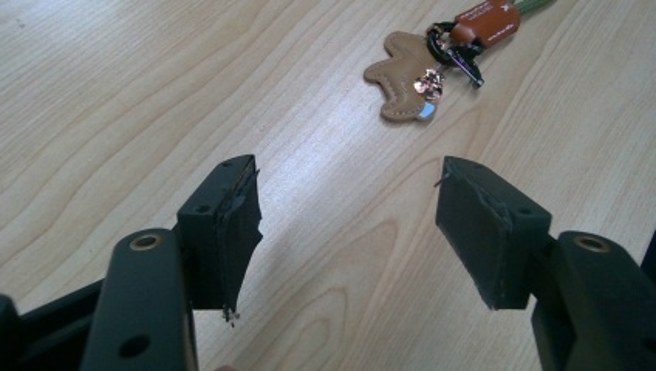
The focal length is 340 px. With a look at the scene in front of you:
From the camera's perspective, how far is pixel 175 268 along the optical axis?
0.07 m

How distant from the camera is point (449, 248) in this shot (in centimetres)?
14.9

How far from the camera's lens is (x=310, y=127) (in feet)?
0.54

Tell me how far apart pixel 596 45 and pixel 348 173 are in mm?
172

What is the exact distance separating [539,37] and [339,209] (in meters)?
0.16

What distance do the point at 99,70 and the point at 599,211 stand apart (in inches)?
10.05

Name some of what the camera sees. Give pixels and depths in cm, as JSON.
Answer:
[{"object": "keychain", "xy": [433, 65], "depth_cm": 17.7}]

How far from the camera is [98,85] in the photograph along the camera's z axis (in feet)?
0.54

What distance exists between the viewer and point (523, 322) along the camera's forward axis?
140mm

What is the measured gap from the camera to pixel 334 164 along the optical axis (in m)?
0.16

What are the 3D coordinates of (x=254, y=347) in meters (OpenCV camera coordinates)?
(-0.029, 0.063, 0.130)

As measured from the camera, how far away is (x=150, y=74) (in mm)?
168

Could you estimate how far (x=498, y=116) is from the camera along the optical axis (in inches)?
6.89

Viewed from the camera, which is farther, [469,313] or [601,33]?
[601,33]

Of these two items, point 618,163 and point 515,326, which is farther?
point 618,163

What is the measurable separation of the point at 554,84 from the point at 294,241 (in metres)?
0.17

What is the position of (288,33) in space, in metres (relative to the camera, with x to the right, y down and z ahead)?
(-0.022, -0.084, 0.184)

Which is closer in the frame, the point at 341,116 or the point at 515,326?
the point at 515,326
